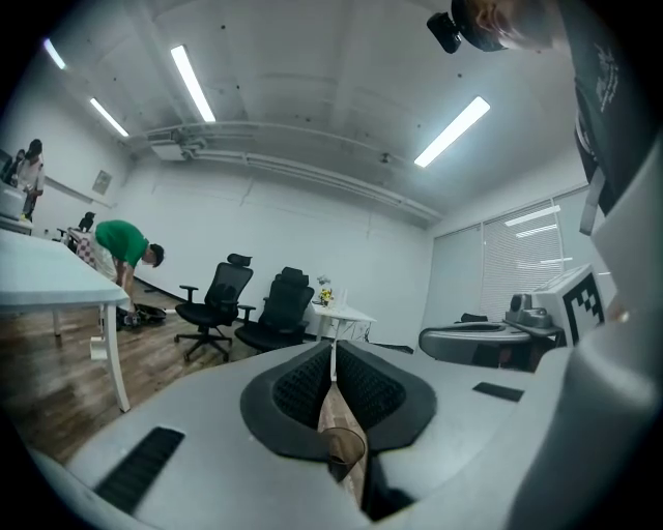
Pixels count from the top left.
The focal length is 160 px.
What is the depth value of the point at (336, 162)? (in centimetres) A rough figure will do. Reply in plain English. The point at (336, 162) appears at a camera distance of 279cm.
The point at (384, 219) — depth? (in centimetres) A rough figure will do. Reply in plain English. Relative to the camera, the point at (384, 219) sits at a depth of 301cm.
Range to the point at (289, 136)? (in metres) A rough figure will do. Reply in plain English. The point at (289, 136) has a depth from the camera of 2.28m.
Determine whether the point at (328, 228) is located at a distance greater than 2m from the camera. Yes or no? Yes.
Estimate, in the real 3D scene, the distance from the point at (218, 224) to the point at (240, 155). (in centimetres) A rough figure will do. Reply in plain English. The actual distance between the point at (218, 224) and the point at (240, 155) is close to 129cm.
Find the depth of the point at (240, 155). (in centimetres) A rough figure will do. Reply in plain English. The point at (240, 155) lies at roughly 210cm from the camera.
